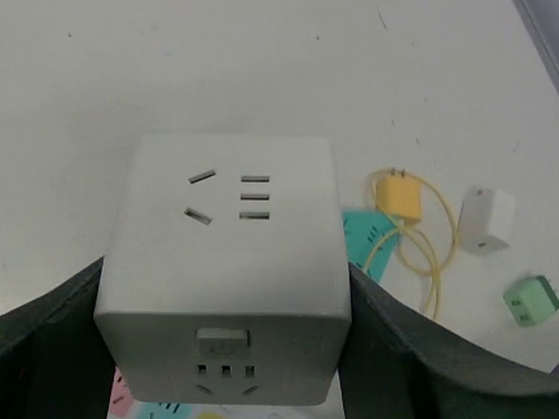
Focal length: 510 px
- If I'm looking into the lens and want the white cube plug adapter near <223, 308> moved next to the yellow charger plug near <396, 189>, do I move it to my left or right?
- left
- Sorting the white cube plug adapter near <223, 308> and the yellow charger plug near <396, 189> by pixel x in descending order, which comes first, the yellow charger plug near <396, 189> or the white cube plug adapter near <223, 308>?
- the yellow charger plug
